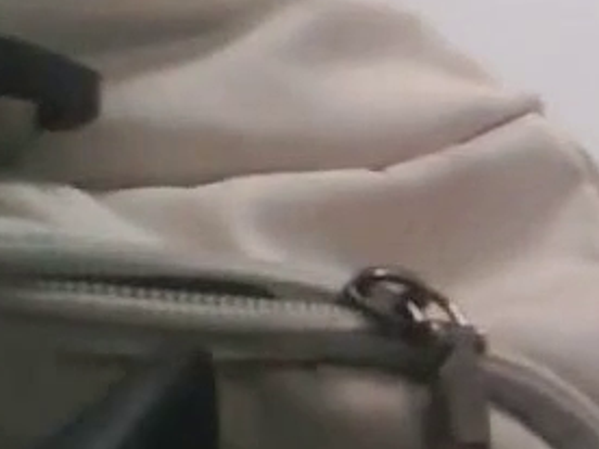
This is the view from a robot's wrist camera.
Is the spot at (574, 63) out past 8in from the camera? Reply YES or NO.
YES.
quick check: the spot at (205, 165) or the spot at (139, 376) closer to cam?
spot at (139, 376)
What is the distance between the camera and the spot at (209, 113) in inches? Just the number.
6.5
